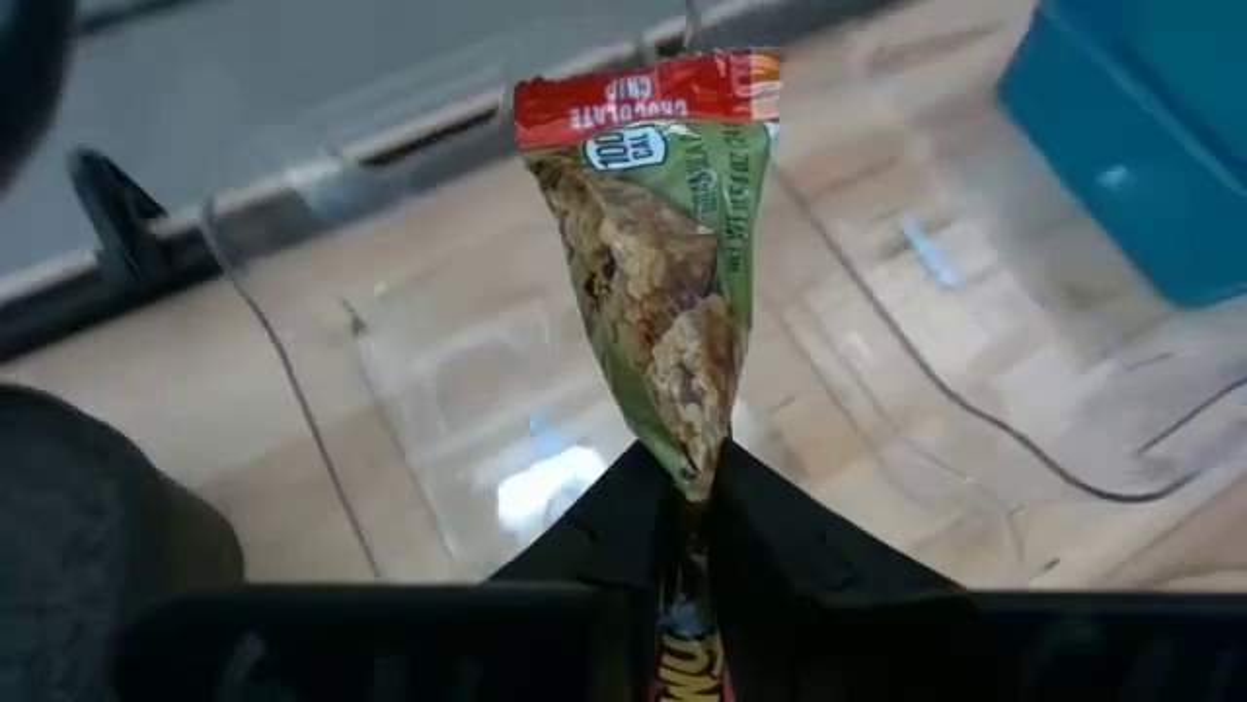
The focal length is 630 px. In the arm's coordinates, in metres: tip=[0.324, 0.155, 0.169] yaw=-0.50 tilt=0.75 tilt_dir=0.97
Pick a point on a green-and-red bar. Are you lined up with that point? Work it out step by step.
Green-and-red bar: at (663, 273)
Where the gripper would land if lowered straight down: (686, 467)
Offset right in the picture ≈ -0.008 m
Offset up in the picture ≈ 0.022 m
Picture right, in the arm's axes = (cos(yaw), sin(yaw)) = (cos(-0.50), sin(-0.50)) = (0.878, -0.479)
Picture up, in the arm's axes = (-sin(yaw), cos(yaw)) = (0.479, 0.878)
Move = offset right × picture right + offset up × picture up = -0.008 × (0.878, -0.479) + 0.022 × (0.479, 0.878) = (0.004, 0.023) m
Target = tip + move = (0.324, 0.155) + (0.004, 0.023) = (0.328, 0.178) m
Length of the move = √(0.004² + 0.023²) = 0.023 m
Lined up (within 0.02 m)? 0.023 ≥ 0.02, so no
